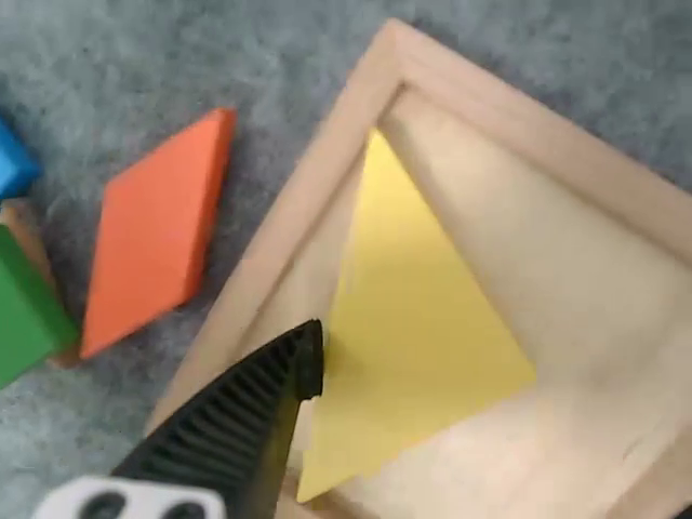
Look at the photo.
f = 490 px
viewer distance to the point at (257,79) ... 143 mm
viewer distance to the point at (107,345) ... 149 mm
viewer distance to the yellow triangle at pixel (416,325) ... 127 mm
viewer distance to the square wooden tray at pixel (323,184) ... 132 mm
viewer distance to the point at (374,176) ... 123 mm
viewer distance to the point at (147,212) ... 141 mm
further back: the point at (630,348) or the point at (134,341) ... The point at (134,341)
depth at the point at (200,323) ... 157 mm
